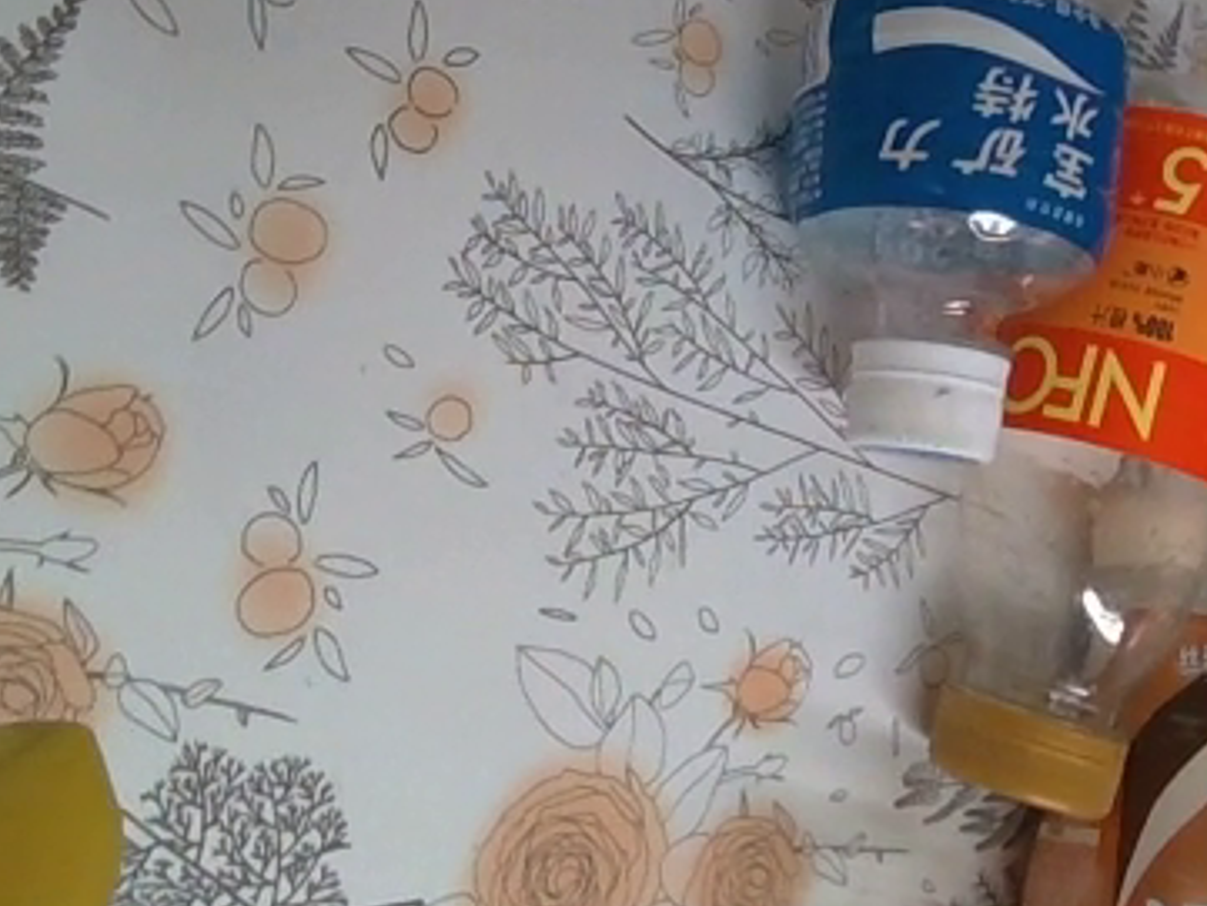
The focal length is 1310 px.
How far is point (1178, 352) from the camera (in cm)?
26.7
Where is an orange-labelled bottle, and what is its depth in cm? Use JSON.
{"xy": [1165, 904], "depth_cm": 26.8}
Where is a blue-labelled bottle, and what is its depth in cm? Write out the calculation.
Pixel: (957, 118)
Edge pixels: (819, 29), (1123, 72)
Apparent size = √((1123 - 819)² + (72 - 29)²) = 307 px
Actual size ≈ 6.0 cm
Depth = focal length × actual size / apparent size = 1310 × 6.0 / 307 = 25.6 cm
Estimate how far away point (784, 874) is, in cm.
27.0
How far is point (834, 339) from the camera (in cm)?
28.7
